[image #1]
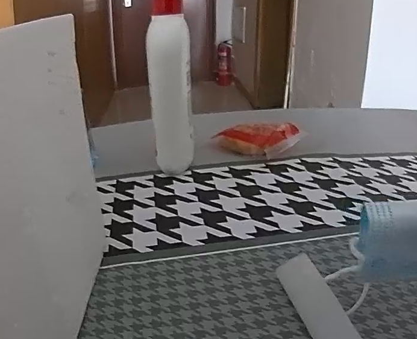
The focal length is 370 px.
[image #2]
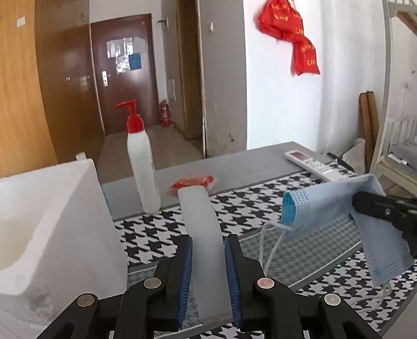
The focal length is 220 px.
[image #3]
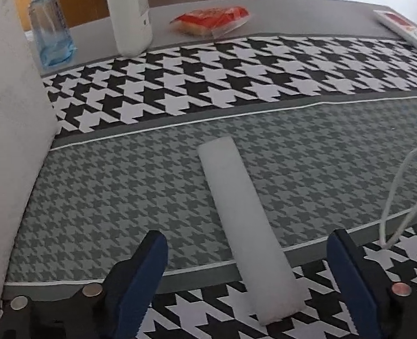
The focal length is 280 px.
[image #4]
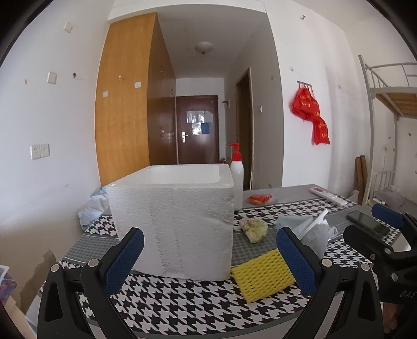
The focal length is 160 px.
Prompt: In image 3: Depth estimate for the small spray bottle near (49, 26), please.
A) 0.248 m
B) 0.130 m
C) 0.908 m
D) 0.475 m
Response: A

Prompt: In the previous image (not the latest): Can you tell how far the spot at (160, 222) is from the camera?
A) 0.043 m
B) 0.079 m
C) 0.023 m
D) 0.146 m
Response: D

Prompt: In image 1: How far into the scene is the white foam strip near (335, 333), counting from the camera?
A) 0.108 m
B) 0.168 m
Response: B

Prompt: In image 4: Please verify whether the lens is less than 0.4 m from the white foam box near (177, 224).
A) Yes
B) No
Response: A

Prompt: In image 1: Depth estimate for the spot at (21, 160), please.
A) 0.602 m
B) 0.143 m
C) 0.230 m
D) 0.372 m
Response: B

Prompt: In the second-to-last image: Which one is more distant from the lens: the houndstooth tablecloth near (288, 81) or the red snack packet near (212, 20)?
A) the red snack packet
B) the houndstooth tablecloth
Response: A

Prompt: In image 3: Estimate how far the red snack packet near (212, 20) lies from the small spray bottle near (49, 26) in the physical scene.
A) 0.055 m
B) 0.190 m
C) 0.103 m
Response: B

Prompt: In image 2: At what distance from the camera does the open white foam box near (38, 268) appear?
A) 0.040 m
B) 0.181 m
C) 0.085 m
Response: C

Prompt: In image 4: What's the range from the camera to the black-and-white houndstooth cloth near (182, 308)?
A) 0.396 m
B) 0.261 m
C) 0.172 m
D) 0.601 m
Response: C

